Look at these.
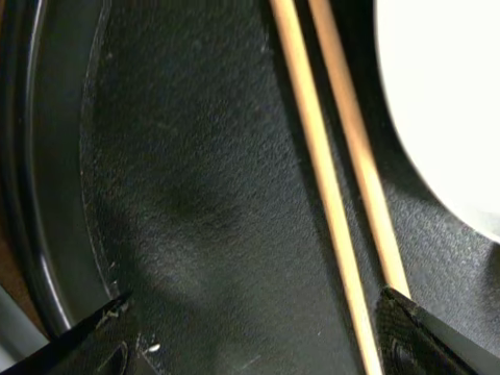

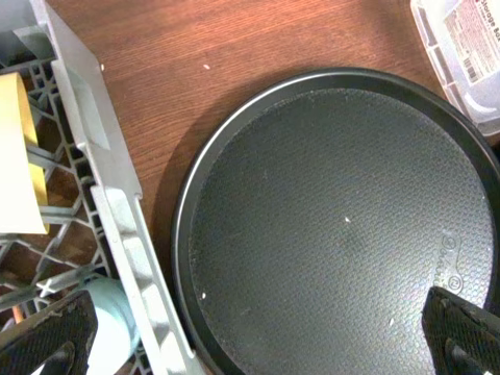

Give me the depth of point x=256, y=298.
33.1 centimetres.
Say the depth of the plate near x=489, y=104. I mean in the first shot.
12.0 centimetres.
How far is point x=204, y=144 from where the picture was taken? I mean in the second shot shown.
32.7 centimetres.
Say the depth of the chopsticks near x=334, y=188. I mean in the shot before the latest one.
12.4 centimetres.
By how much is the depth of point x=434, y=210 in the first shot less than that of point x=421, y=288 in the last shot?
21.0 centimetres.
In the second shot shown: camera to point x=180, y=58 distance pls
35.6 centimetres.
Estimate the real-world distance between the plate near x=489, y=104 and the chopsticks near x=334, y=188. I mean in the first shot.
6.4 centimetres.
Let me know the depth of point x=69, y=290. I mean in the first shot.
12.6 centimetres.
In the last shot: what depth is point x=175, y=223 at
31.7 centimetres.
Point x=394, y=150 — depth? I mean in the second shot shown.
35.9 centimetres.
